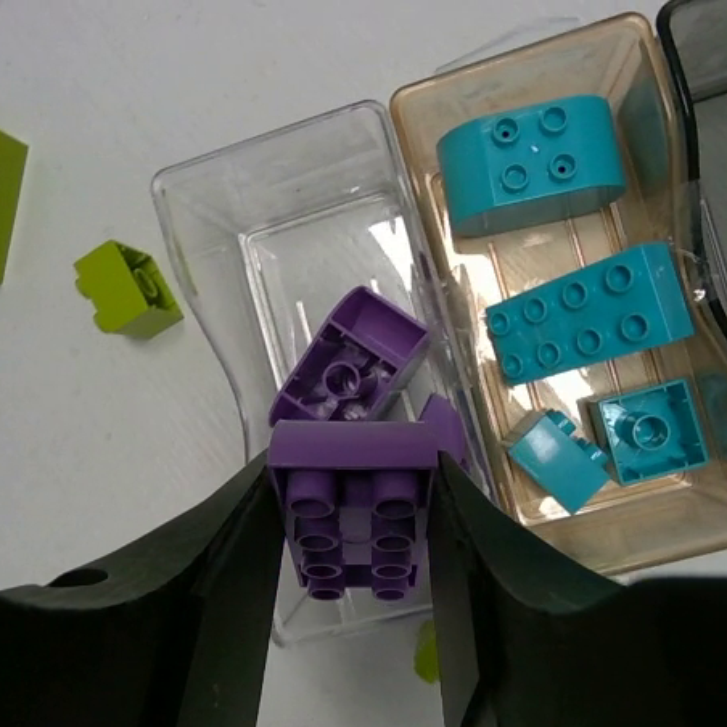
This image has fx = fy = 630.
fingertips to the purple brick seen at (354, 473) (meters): 0.020
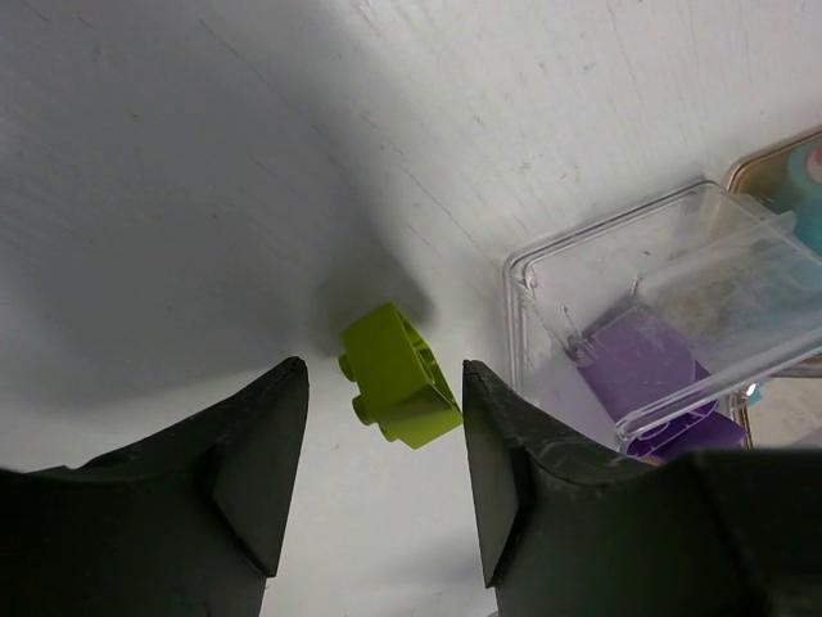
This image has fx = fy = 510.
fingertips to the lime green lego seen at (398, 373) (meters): 0.012
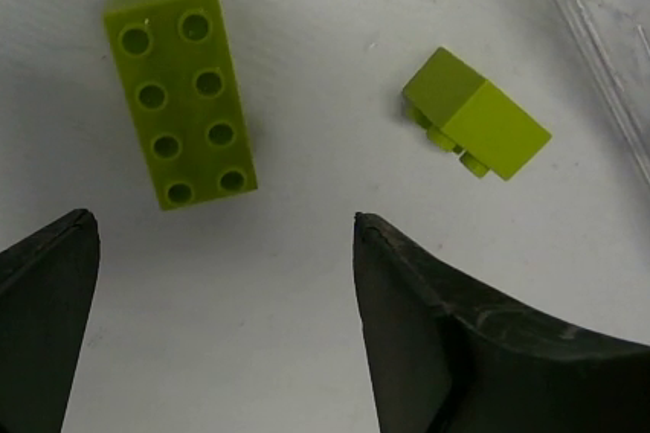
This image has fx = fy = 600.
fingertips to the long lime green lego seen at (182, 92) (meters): 0.042
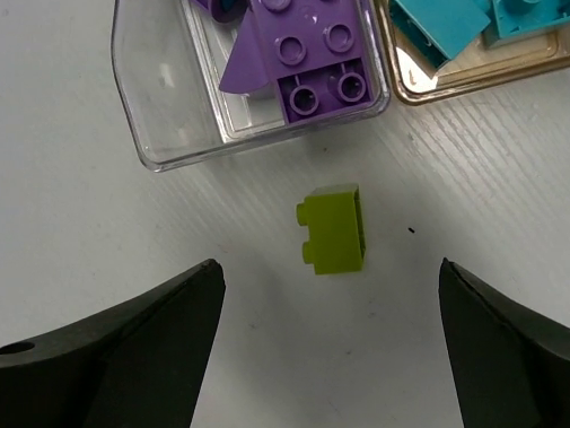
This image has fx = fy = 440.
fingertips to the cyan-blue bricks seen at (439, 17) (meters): 0.094
